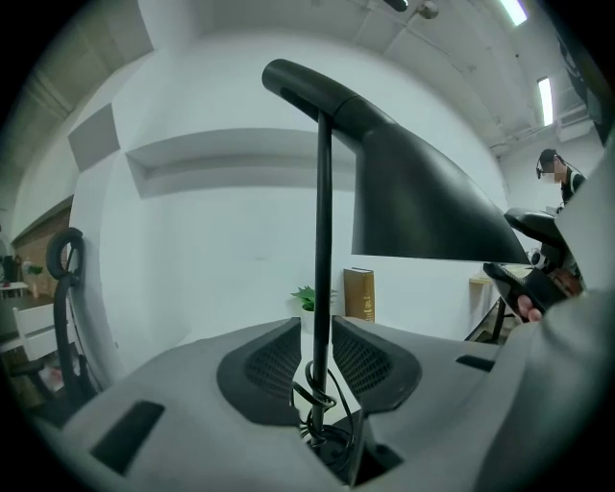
Of the two, pixel column 218, row 309 and the thin stem at column 323, row 221, the one nearest the camera is the thin stem at column 323, row 221.
Straight-line distance, pixel column 410, row 291 to the thin stem at column 323, row 221: 84.4 cm.
The distance between the camera and pixel column 183, row 274 comes out to 44.8 cm.
